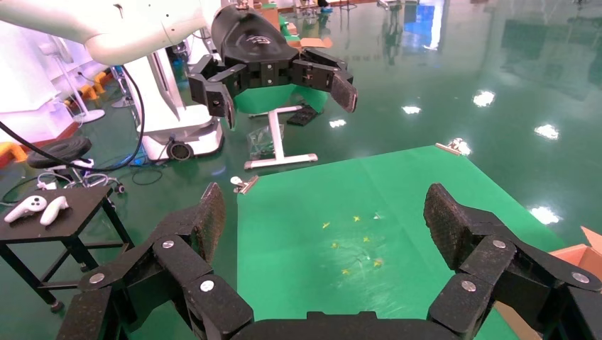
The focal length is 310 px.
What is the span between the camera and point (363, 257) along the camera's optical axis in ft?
1.898

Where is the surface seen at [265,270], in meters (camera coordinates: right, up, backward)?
(-0.070, -0.180, -0.570)

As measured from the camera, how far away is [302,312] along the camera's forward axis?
0.497 meters

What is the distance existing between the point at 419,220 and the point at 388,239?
88 mm

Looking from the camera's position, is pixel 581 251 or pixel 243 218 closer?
pixel 581 251

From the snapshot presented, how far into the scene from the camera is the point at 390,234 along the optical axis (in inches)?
24.41

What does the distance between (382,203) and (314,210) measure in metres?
0.155

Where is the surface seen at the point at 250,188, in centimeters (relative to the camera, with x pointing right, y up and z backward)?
(-13.2, -3.7, -78.5)

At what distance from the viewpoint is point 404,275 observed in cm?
53.7

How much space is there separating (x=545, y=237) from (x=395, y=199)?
0.288 metres

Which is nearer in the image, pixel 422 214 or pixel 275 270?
pixel 275 270

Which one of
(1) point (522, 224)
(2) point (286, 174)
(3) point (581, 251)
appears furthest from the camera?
(2) point (286, 174)

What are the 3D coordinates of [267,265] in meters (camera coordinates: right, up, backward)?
(-0.067, -0.172, -0.580)

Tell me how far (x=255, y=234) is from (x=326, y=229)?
147 millimetres

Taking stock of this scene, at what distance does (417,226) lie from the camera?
0.633 meters

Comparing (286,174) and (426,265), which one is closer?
(426,265)

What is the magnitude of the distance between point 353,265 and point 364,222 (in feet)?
0.387

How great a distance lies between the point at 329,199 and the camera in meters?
0.730

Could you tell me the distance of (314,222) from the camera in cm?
66.7

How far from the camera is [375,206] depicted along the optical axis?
694 millimetres

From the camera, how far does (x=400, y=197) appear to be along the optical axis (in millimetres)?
711

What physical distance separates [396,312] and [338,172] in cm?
40.2

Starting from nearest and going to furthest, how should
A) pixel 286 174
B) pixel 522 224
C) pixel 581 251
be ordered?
pixel 581 251
pixel 522 224
pixel 286 174
